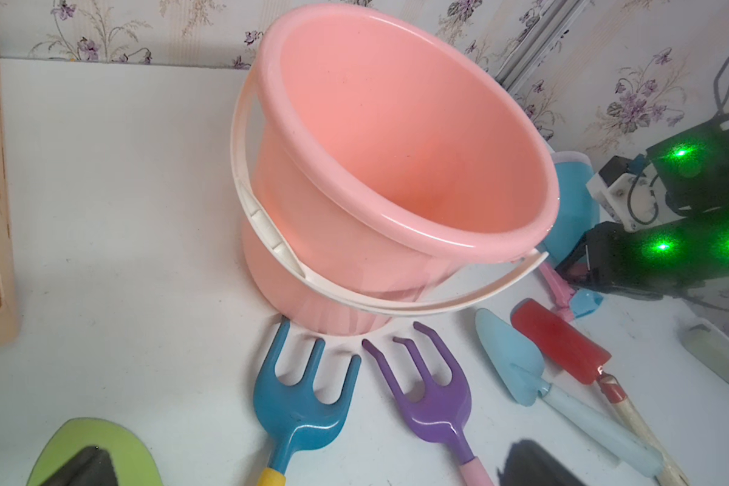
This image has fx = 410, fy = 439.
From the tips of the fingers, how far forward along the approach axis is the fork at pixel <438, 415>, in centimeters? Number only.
17.2
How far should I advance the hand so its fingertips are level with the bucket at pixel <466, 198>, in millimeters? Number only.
254
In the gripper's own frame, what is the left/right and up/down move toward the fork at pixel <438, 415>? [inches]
right: 4.1, down: 7.5
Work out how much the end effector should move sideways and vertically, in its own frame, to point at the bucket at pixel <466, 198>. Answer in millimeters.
right: 130, down: 44
